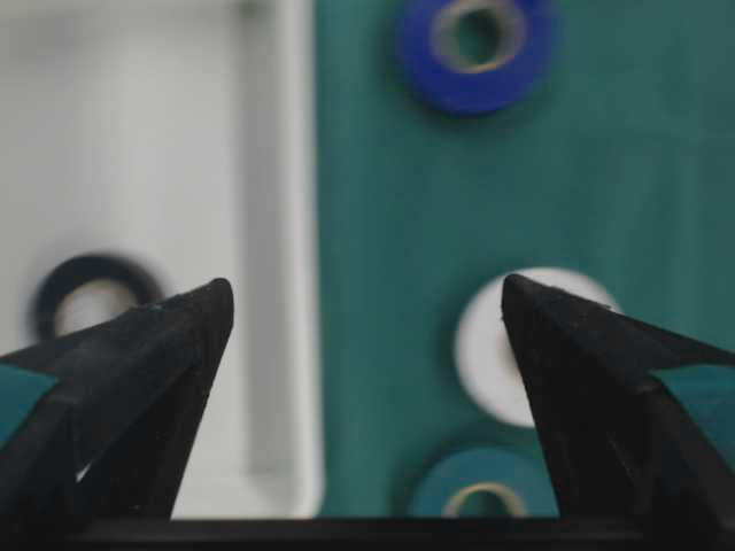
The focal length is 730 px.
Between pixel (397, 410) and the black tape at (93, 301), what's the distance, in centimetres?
16.5 cm
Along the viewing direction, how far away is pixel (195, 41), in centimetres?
37.5 cm
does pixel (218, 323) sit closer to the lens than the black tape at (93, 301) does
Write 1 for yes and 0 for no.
1
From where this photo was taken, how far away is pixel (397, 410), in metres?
0.378 m
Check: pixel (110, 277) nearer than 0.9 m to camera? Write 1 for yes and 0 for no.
1
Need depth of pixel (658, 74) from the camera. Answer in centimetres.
36.2 cm
